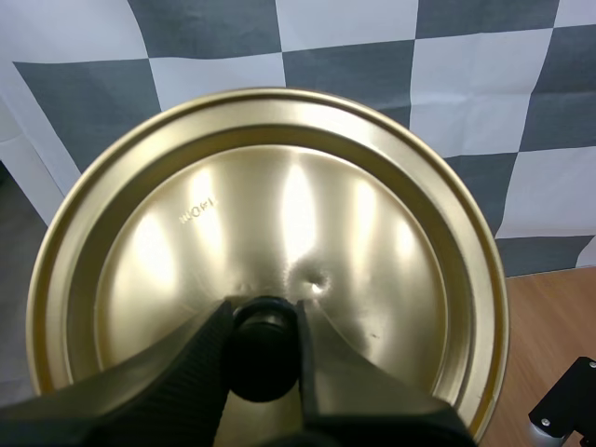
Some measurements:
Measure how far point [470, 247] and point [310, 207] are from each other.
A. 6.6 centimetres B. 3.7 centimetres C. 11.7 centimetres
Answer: A
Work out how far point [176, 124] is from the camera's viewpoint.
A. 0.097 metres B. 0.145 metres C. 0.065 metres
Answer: B
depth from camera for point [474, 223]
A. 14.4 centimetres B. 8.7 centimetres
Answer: A
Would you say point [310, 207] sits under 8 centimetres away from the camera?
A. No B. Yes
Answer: A
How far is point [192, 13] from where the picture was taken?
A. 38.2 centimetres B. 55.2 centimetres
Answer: A
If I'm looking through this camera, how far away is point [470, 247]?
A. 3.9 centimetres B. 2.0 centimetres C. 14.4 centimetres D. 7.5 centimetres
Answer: C
